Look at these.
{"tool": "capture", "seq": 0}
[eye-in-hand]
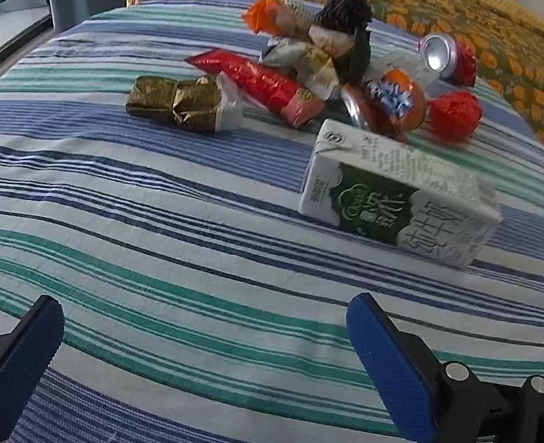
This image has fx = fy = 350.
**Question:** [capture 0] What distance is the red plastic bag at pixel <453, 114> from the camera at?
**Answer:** 28.0 cm.

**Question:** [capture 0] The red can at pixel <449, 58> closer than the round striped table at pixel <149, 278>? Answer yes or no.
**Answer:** No.

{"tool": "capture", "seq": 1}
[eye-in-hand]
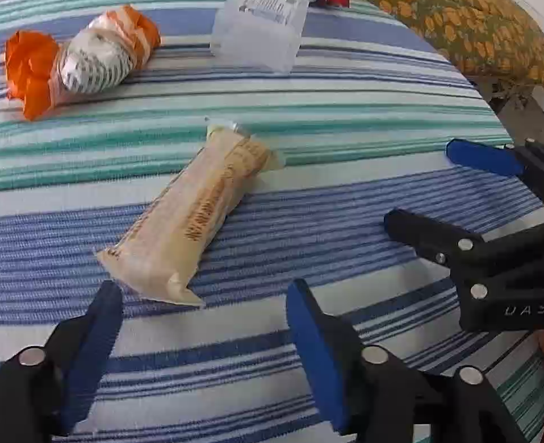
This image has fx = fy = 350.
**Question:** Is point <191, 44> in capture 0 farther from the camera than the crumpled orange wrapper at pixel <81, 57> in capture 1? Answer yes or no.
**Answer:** Yes.

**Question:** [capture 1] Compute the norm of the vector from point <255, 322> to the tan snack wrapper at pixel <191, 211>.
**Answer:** 5.1 cm.

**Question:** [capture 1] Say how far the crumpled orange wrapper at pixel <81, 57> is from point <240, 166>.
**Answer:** 10.9 cm.

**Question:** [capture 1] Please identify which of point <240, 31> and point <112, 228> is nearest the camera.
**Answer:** Point <112, 228>.

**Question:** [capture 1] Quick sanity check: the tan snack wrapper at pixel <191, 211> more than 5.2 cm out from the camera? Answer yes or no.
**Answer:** Yes.

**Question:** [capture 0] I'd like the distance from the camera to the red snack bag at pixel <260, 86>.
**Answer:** 26.2 cm.

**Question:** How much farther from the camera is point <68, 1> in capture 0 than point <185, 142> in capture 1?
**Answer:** 108.2 cm.

